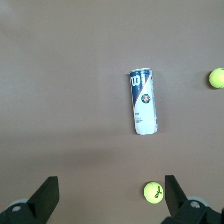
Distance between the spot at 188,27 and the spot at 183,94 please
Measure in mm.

235 mm

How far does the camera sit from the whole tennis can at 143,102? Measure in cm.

56.6 cm

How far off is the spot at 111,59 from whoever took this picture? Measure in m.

0.634 m

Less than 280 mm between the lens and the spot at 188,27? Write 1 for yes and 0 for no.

0

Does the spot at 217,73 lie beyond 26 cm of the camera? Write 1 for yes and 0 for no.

1

